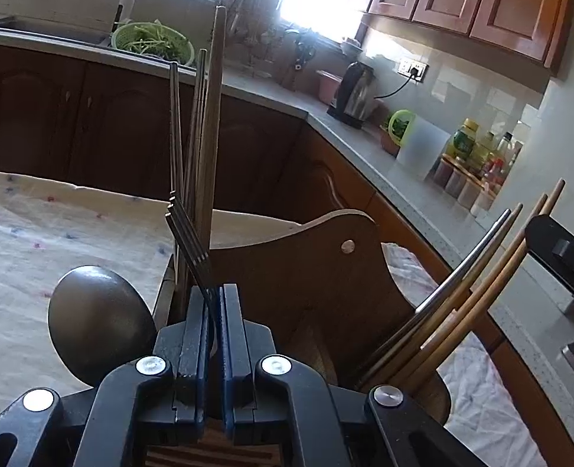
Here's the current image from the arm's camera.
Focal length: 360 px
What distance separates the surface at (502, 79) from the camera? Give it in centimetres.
107.1 centimetres.
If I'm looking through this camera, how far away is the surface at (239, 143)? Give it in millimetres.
Roughly 1161 millimetres.
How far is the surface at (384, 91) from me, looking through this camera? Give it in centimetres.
The camera is 164.2 centimetres from the surface at (384, 91).
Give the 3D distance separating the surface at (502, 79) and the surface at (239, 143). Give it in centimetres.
Around 99.5 centimetres.
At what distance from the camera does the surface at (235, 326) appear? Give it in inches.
The camera is 3.8 inches from the surface at (235, 326).
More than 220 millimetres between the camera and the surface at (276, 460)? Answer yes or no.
no
